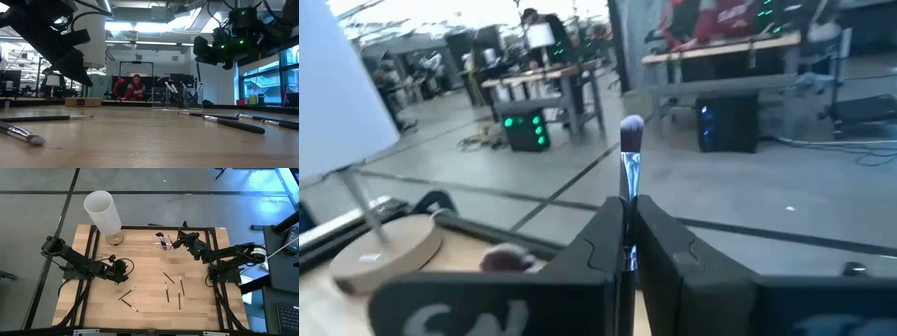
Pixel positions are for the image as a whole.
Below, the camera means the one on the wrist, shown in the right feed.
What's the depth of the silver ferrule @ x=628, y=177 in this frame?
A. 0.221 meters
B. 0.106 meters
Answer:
B. 0.106 meters
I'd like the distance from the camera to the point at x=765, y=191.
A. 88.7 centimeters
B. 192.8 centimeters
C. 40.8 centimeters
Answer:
B. 192.8 centimeters
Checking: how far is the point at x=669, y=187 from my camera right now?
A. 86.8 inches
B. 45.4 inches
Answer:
A. 86.8 inches
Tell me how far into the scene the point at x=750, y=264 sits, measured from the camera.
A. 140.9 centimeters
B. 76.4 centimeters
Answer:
A. 140.9 centimeters
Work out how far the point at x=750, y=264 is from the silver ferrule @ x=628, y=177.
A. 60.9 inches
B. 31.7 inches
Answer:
A. 60.9 inches
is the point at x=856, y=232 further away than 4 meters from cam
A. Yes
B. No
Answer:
B. No
